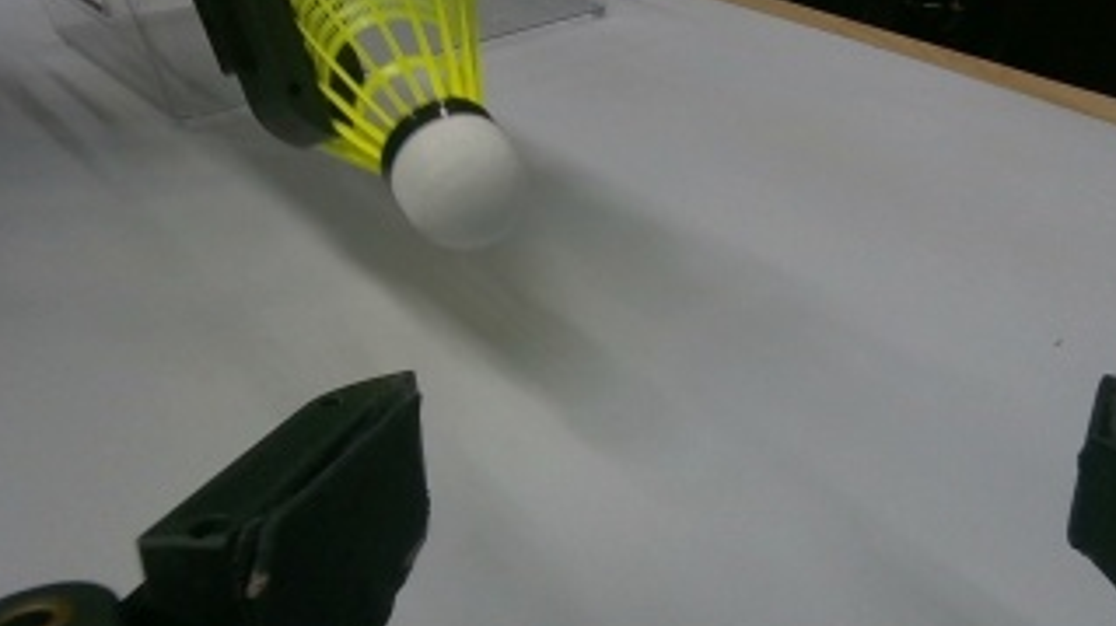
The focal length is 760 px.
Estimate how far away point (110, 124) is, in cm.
31.9
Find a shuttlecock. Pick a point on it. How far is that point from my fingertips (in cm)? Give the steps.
Where the fingertips would meet: pixel (730, 414), depth ~ 11.2 cm
Shuttlecock: pixel (379, 1), depth ~ 16.3 cm
Forward = object depth - fingertip depth = 16.3 - 11.2 = 5.1 cm
Right of the fingertips ~ -7.1 cm
Down from the fingertips ~ -8.6 cm
Distance = sqrt(forward**2 + right**2 + down**2) = sqrt(5.1**2 + (-7.1)**2 + (-8.6)**2) = 12.3 cm
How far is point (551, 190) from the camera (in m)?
0.292
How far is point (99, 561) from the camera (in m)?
0.161
